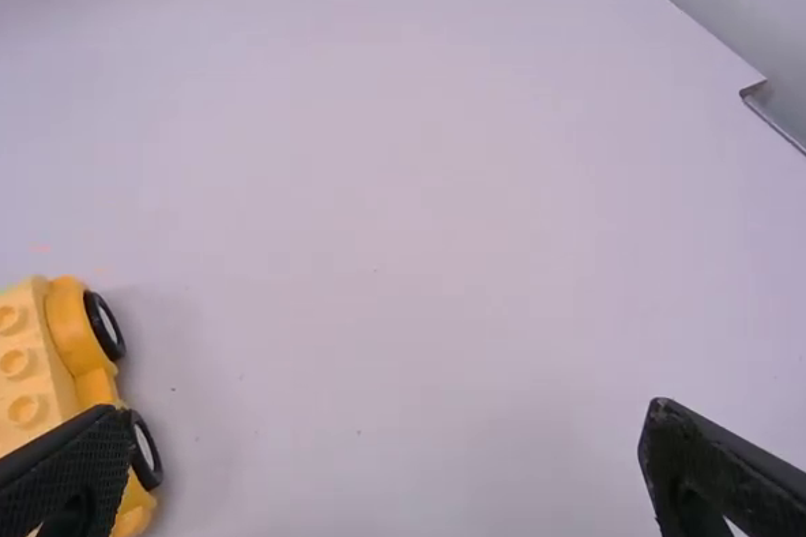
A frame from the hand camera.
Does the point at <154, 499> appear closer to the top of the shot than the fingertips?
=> no
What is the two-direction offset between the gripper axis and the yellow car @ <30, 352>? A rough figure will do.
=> 10 cm to the left, 3 cm down
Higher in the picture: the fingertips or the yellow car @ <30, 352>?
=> the yellow car @ <30, 352>
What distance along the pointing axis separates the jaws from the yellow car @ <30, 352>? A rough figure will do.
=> 6 cm
